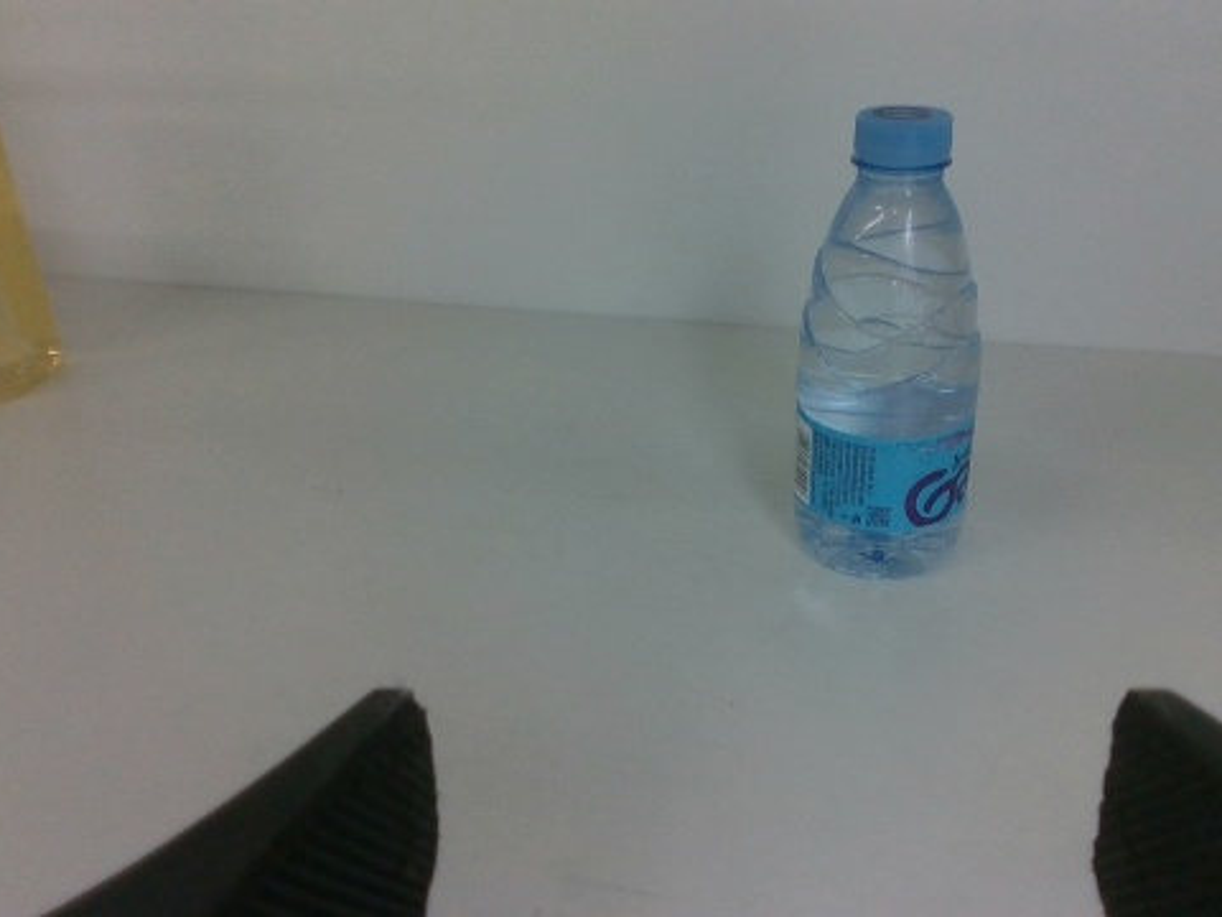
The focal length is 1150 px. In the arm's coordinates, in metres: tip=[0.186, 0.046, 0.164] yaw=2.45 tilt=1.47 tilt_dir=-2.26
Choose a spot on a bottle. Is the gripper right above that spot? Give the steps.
Bottle: pixel (892, 314)
Spot straight below the gripper: below the picture
Error right in the picture: about 0.050 m
Error up in the picture: about 0.267 m
Picture right, in the arm's axes = (cos(yaw), sin(yaw)) = (cos(2.45), sin(2.45)) = (-0.770, 0.638)
Picture up, in the arm's axes = (-sin(yaw), cos(yaw)) = (-0.638, -0.770)
Move = error right * picture right + error up * picture up = 0.050 * (-0.770, 0.638) + 0.267 * (-0.638, -0.770) = (-0.209, -0.174) m
Goal = tip + move = (0.186, 0.046) + (-0.209, -0.174) = (-0.023, -0.128) m
Length of the move = sqrt((-0.209)^2 + (-0.174)^2) = 0.272 m
Lined up (within 0.02 m)? 0.272 >= 0.02, so no
